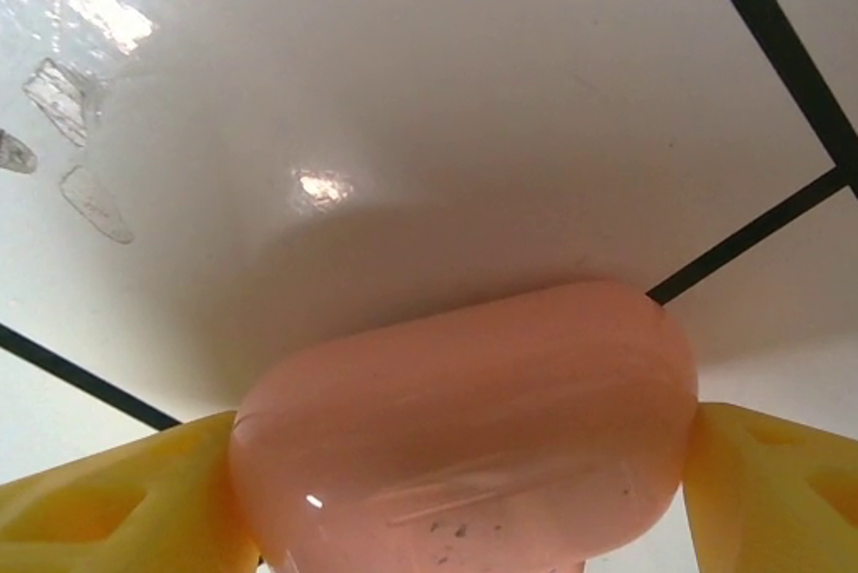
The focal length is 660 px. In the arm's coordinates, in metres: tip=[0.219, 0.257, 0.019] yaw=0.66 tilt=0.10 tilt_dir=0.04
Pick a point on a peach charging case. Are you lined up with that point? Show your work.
Peach charging case: pixel (474, 401)
Spot straight below the gripper: (471, 442)
Error right in the image ≈ 0.000 m
Error up in the image ≈ 0.016 m
Image right, in the arm's axes = (cos(yaw), sin(yaw)) = (cos(0.66), sin(0.66)) = (0.790, 0.613)
Image up, in the arm's axes = (-sin(yaw), cos(yaw)) = (-0.613, 0.790)
Move = error right × image right + error up × image up = 0.000 × (0.790, 0.613) + 0.016 × (-0.613, 0.790) = (-0.010, 0.013) m
New position = tip + move = (0.219, 0.257) + (-0.010, 0.013) = (0.209, 0.270) m
Length of the move = √((-0.010)² + 0.013²) = 0.016 m
Lined up (within 0.02 m)? 0.016 < 0.02, so yes
